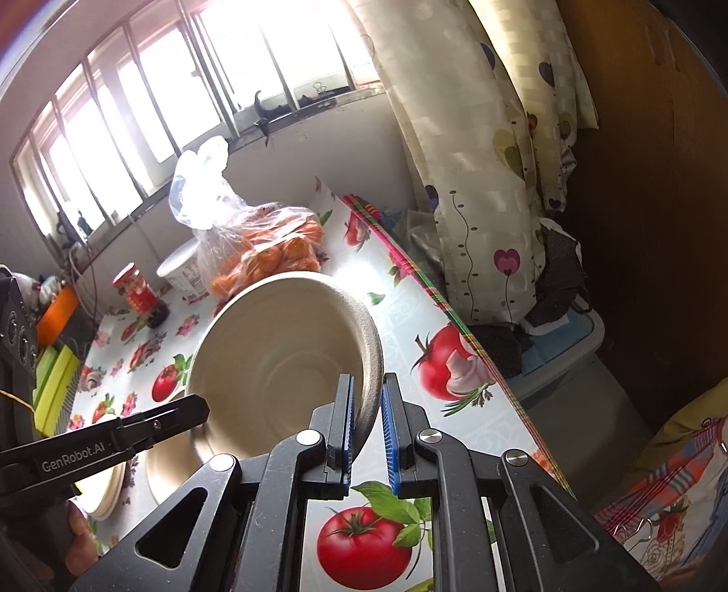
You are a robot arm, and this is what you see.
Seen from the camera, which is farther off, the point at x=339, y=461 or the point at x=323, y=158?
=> The point at x=323, y=158.
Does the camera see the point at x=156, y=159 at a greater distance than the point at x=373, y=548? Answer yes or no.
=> Yes.
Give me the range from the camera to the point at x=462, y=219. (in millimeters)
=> 379 mm.
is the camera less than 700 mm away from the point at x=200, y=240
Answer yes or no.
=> Yes.
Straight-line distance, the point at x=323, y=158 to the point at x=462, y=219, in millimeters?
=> 351 mm.
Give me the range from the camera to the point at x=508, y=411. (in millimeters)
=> 173 mm.
